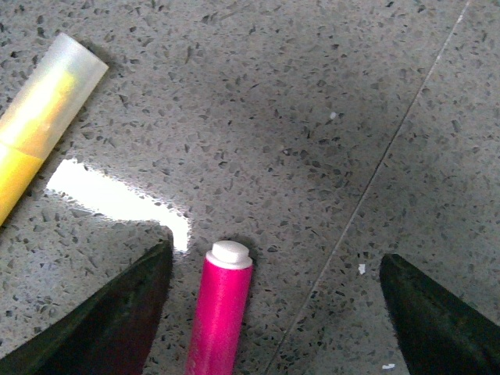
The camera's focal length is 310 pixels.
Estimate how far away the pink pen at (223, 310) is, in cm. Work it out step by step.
Actual size ≈ 1.5 cm
Opposite edges: (197, 305), (243, 314)
Apparent size = √((243 − 197)² + (314 − 305)²) = 47 px
Depth = focal length × actual size / apparent size = 310 × 1.5 / 47 = 9.9 cm
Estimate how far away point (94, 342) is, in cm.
6.1
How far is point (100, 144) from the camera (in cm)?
9.6
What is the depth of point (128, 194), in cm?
9.8
